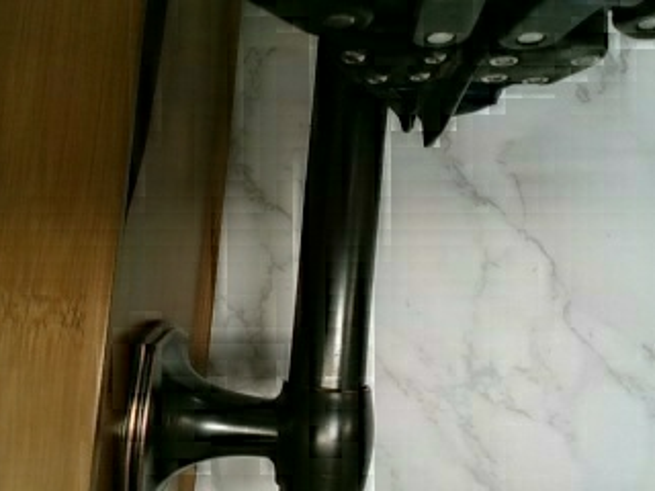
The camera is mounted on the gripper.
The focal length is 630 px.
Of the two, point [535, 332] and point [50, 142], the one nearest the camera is point [50, 142].
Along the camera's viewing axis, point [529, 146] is 25 cm out.
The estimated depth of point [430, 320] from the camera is 25 cm.
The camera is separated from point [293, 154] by 25 cm.
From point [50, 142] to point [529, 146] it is 19 cm.
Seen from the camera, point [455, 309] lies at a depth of 25 cm.
